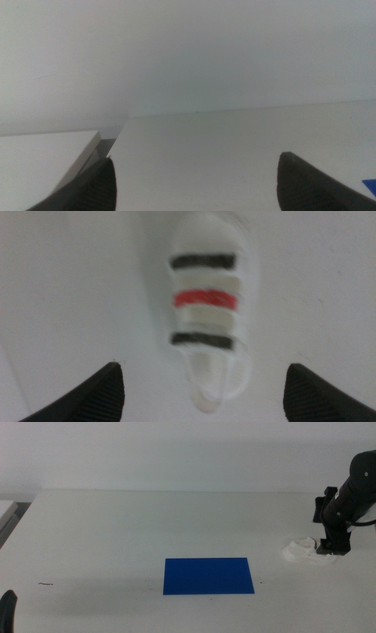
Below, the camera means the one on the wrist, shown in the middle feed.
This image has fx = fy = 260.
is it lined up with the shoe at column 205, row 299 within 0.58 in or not nope
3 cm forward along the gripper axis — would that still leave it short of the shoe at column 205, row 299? yep
